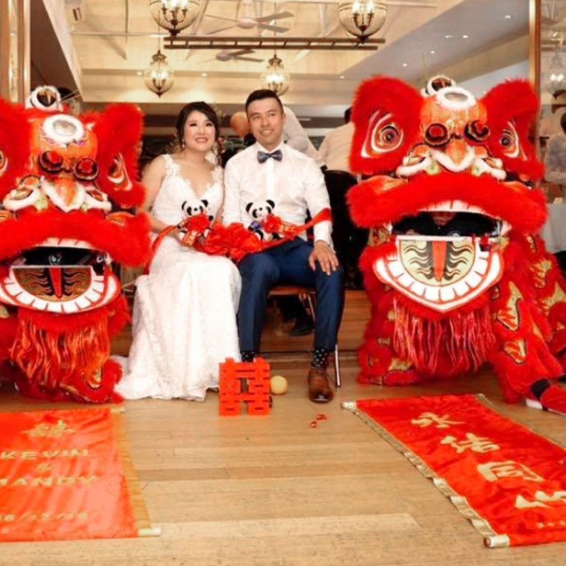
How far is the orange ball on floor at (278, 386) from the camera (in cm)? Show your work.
Endpoints: (278, 375), (278, 395)
Real size ≈ 8.2 cm
Apparent size = 395 − 375 = 20 px
Focal length ≈ 840 px
Depth = focal length × real size ÷ apparent size = 840 × 8.2 ÷ 20 = 344.4 cm
